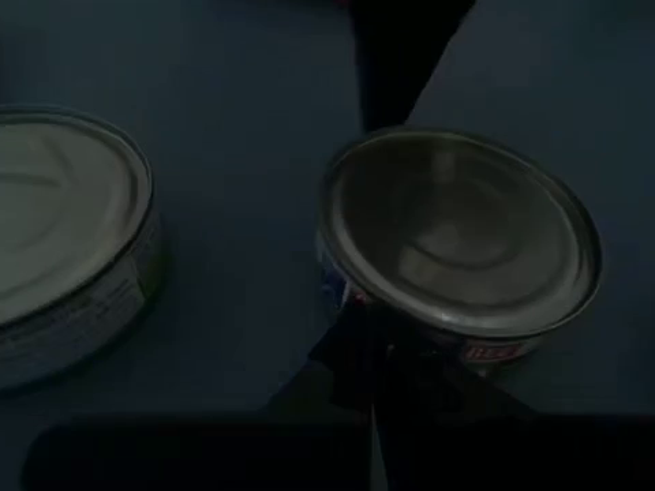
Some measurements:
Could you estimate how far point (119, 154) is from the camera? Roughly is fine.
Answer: 5in
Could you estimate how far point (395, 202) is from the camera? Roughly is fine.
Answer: 5in
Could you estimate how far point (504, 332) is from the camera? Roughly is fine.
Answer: 4in
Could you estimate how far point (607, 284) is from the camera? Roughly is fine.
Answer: 7in
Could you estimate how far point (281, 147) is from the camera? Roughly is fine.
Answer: 8in
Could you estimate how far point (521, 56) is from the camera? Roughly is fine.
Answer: 11in
